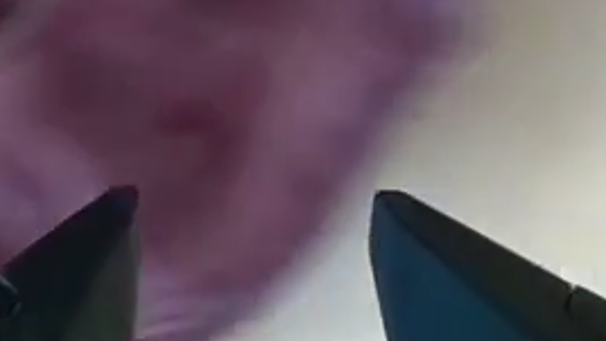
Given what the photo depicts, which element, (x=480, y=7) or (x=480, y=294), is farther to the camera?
(x=480, y=7)

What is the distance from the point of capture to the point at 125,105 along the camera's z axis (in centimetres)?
17.6

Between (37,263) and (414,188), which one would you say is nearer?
(37,263)

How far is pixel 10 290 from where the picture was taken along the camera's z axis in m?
0.070

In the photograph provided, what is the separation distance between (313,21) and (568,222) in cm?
8.1

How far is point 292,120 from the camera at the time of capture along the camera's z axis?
0.176 metres

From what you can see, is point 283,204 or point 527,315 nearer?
point 527,315

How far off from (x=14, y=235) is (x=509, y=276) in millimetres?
140

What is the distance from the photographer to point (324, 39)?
172 millimetres

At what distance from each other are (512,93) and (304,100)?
51 mm

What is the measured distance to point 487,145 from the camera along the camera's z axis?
18.8cm

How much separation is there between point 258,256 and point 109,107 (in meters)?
0.052

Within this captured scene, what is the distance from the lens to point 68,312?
6.7cm

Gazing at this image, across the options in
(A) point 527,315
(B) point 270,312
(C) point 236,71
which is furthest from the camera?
(B) point 270,312

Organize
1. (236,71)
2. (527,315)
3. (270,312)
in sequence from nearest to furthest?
(527,315)
(236,71)
(270,312)

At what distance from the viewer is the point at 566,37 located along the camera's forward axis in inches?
7.07

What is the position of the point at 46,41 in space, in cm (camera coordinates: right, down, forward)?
(-6.3, -3.2, 17.3)

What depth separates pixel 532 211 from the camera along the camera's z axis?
192 mm

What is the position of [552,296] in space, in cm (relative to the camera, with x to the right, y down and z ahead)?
(2.4, 1.2, 7.8)

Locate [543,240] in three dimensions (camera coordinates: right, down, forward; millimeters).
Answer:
(59, 17, 194)

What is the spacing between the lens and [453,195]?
19.2 centimetres

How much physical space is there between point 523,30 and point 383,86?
0.120 feet

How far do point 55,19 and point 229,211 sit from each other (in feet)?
0.210
